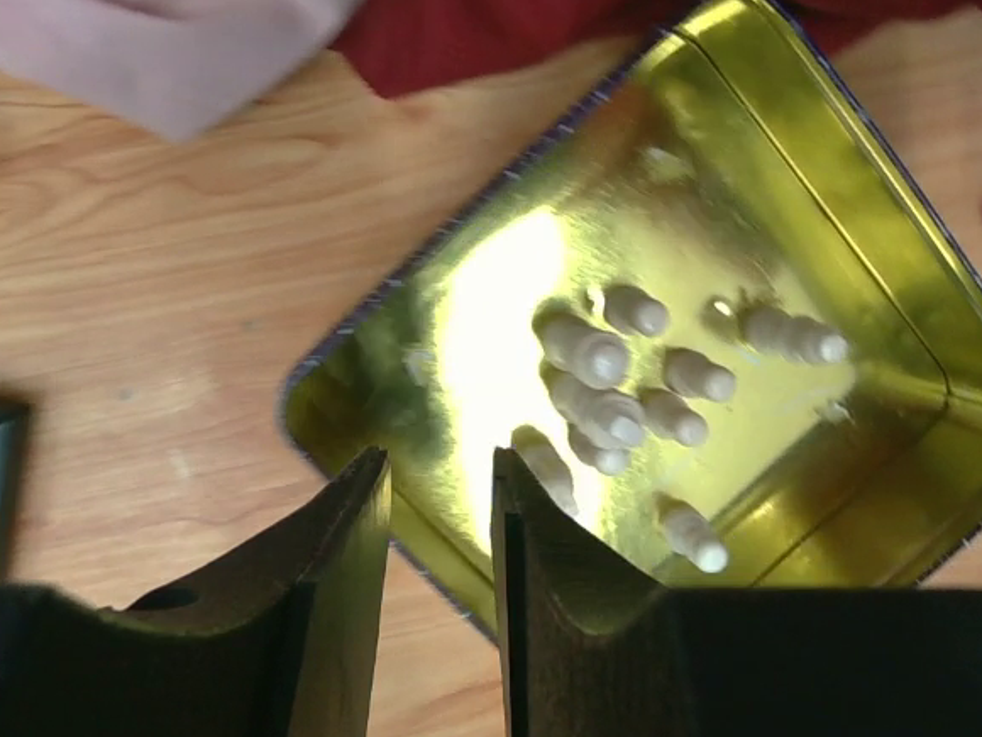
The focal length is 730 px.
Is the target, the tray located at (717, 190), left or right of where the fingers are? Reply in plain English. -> The side of the gripper that the tray located at (717, 190) is on is the right.
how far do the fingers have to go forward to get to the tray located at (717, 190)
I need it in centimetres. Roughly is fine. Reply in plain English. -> For the fingertips to be even with the tray located at (717, 190), the arm must advance 12cm.
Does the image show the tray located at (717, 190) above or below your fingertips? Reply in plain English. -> The tray located at (717, 190) appears above the fingertips in the image.
